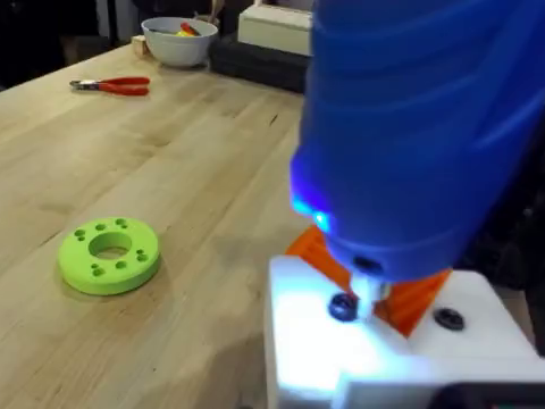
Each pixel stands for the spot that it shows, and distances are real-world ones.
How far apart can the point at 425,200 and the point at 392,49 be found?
0.031 meters

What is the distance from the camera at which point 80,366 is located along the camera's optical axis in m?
0.291

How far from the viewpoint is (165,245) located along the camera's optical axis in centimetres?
40.6

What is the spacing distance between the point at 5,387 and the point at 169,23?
0.787 meters

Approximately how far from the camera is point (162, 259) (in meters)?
0.391

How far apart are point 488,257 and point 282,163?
27.2 cm

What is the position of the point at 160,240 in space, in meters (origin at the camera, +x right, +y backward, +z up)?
(-0.113, -0.411, -0.036)

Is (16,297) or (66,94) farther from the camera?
(66,94)

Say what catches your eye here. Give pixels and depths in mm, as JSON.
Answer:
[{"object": "white bowl", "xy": [178, 41], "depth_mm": 776}, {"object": "lime-green disc", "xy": [109, 255], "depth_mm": 381}]

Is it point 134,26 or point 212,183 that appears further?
point 134,26

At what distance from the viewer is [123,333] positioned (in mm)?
319

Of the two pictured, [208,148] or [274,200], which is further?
[208,148]

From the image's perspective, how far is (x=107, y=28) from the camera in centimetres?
243.5

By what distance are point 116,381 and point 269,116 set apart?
504mm

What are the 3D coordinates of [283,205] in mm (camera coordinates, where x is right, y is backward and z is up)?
(12, -490, -1)

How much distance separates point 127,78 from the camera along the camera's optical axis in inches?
28.70

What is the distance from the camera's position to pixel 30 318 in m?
0.317

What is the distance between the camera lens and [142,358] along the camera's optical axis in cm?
30.4
